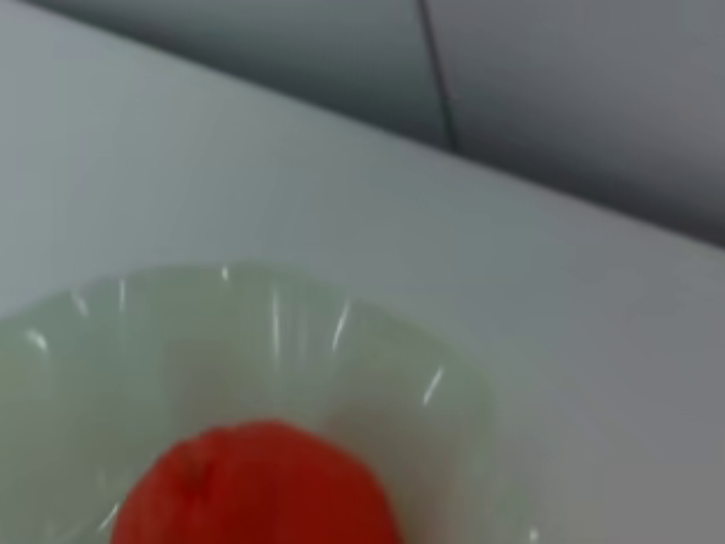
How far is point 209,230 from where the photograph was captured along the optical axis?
521mm

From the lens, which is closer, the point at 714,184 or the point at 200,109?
the point at 714,184

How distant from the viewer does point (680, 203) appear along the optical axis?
50.6 centimetres

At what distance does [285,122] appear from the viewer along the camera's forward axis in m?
0.554

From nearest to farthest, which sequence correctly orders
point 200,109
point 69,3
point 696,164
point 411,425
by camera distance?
point 411,425
point 696,164
point 200,109
point 69,3

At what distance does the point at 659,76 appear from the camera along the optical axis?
0.473 m

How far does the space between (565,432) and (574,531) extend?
0.035 meters

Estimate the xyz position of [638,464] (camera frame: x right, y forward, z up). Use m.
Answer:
(0.079, 0.409, -0.056)

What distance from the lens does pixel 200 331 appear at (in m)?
0.426

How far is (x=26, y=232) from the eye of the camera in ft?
1.788

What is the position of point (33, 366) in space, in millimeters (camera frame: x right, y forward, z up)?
(-101, 422, -29)

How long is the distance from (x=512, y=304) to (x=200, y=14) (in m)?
0.231

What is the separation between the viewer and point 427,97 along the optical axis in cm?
55.8

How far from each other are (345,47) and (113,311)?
0.630 ft

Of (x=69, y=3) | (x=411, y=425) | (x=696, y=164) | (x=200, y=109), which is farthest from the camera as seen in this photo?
(x=69, y=3)

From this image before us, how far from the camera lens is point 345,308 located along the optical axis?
411 millimetres

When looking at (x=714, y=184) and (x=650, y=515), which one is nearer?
(x=650, y=515)

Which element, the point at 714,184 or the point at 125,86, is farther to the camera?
the point at 125,86

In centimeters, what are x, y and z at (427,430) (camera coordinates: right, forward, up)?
(1.8, 39.4, -4.5)

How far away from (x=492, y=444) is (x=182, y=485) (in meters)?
0.112

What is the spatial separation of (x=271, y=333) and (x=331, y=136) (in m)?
0.143

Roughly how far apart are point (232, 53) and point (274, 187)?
0.113 meters

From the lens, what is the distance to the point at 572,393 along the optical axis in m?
0.432
